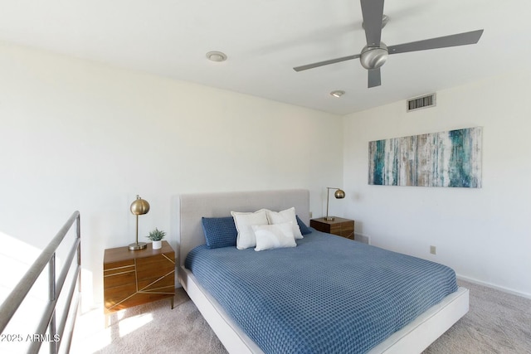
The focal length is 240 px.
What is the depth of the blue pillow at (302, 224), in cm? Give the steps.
Endpoints: (297, 214), (305, 234)
True size ≈ 29.4 cm
Size in pixels = sqrt((305 - 297)^2 + (234 - 214)^2) = 22 px
Distance from the camera = focal length * true size / size in pixels = 240 * 29.4 / 22 = 320.7 cm
